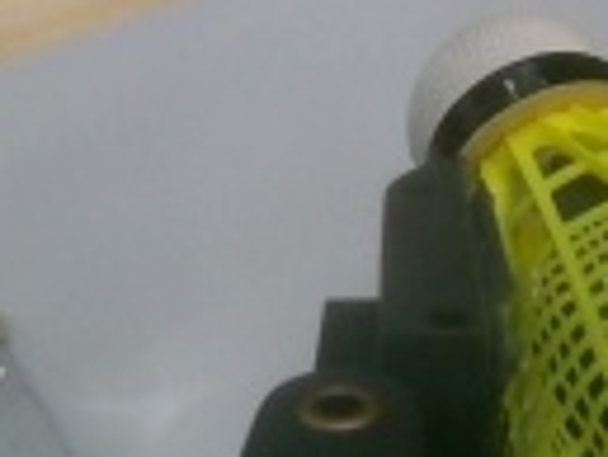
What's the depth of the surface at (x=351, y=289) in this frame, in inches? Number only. 14.8
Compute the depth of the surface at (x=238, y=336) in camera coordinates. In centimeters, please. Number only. 36.2
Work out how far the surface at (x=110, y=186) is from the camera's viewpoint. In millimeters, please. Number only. 389
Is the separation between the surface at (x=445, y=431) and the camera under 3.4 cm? no
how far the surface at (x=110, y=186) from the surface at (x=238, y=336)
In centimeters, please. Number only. 7.7
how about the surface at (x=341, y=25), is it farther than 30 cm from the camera yes
